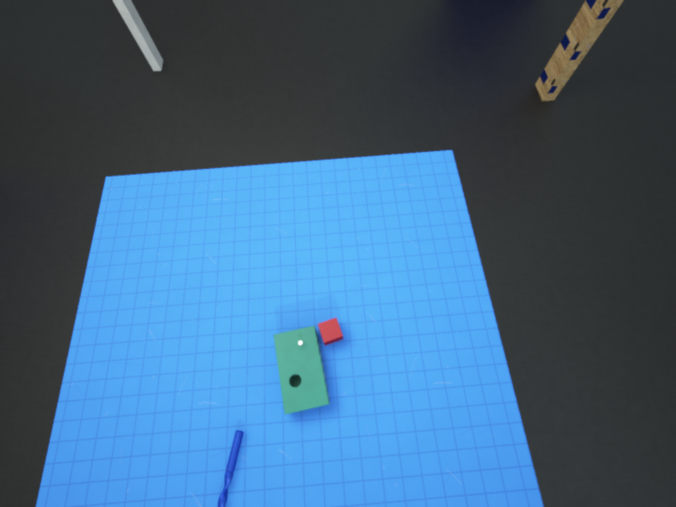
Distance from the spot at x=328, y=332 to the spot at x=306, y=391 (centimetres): 6.5
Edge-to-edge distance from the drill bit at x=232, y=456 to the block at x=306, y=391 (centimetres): 4.9
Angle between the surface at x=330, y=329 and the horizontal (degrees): 0
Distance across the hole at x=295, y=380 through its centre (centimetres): 1.3
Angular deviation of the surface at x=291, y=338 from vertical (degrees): 90
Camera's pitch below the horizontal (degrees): 67
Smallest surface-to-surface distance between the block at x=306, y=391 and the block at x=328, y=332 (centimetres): 0.4
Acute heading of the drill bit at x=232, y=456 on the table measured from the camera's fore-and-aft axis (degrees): 12
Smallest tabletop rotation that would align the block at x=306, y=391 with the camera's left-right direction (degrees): 78
